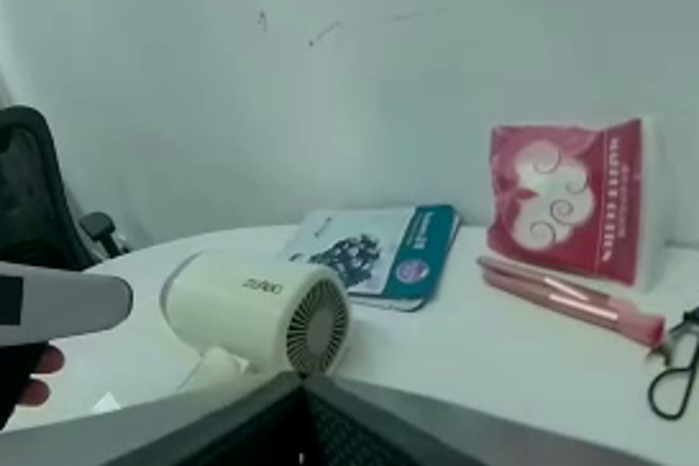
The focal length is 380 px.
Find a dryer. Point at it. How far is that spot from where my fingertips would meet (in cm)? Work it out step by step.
Where the fingertips would meet: at (275, 370), depth ≈ 10.7 cm
Dryer: at (244, 308), depth ≈ 20.3 cm
Ahead = object depth - fingertip depth = 20.3 - 10.7 = 9.6 cm
Right of the fingertips ≈ -2.3 cm
Down from the fingertips ≈ 1.2 cm
Total distance = √(ahead² + right² + down²) = √(9.6² + (-2.3)² + 1.2²) = 9.9 cm
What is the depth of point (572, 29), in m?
0.197
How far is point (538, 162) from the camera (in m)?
0.227
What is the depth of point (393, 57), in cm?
29.3
